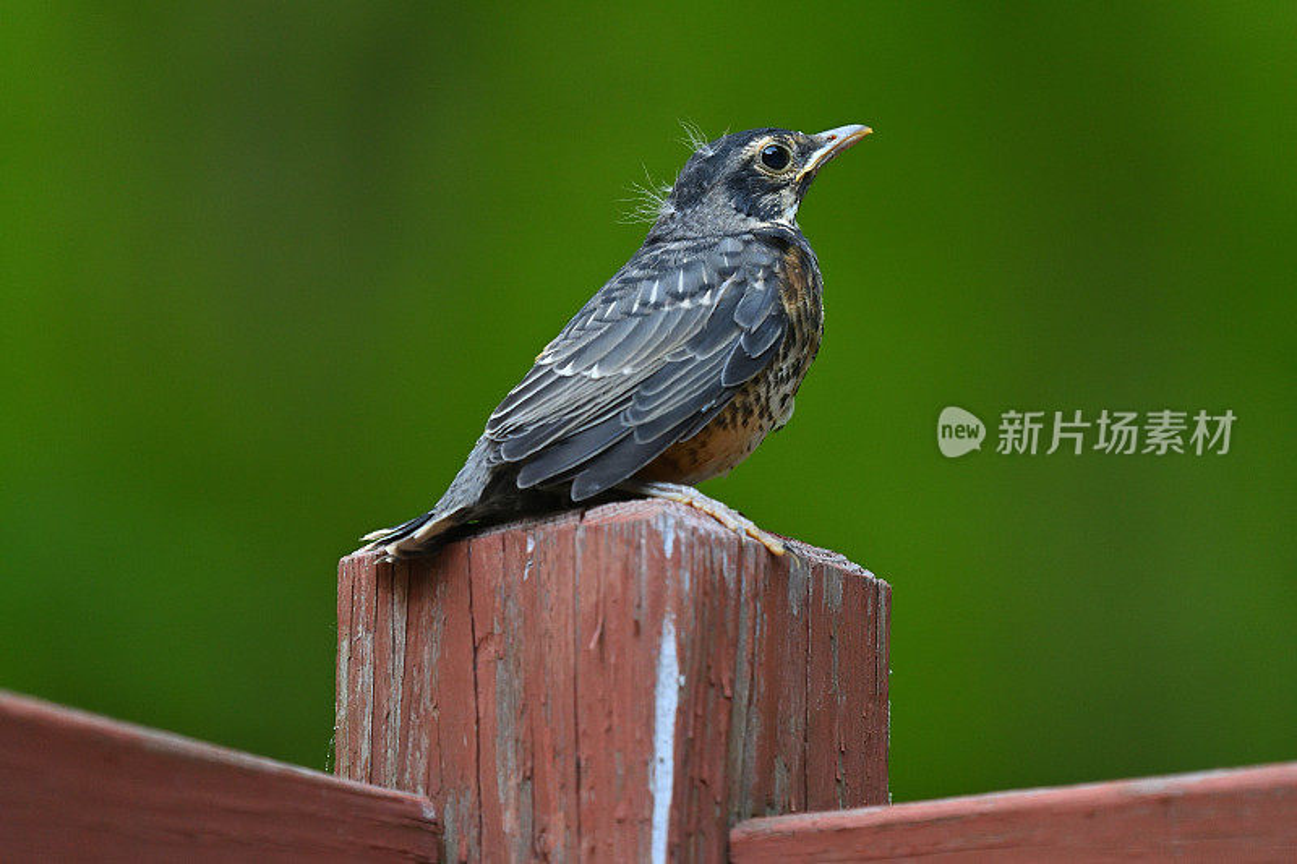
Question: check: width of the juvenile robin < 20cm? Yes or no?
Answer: yes

